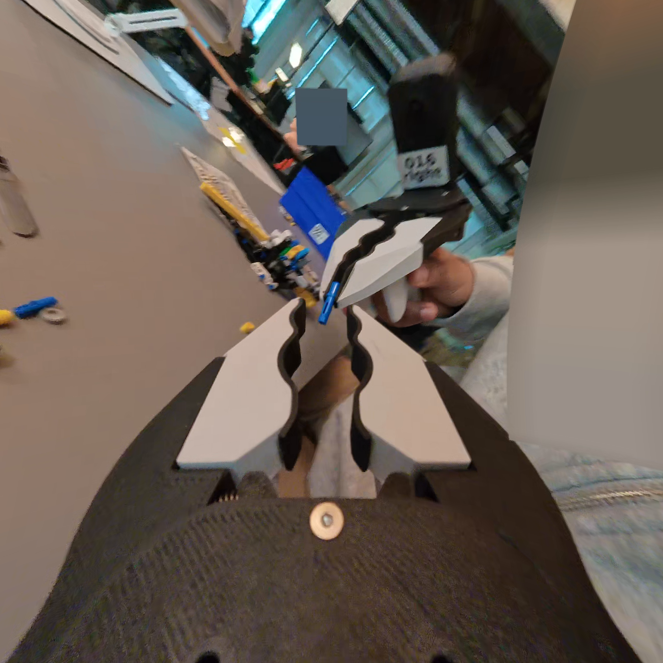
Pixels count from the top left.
Which one is farther, camera-wise: the spot at <44, 265> or the spot at <437, 56>? -> The spot at <437, 56>
Which one is farther, camera-wise: the spot at <652, 642> or the spot at <101, 314>? -> The spot at <101, 314>
Which one is farther, camera-wise: the spot at <614, 530> or the spot at <23, 242>? -> The spot at <23, 242>
From this vantage point, how far off is the spot at <145, 402>? -> Approximately 14 cm
Please give distance of the spot at <652, 642> from the spot at <614, 530>. -> Approximately 3 cm
Straight-line distance, the spot at <44, 265> to the spot at <437, 56>? -> Approximately 27 cm
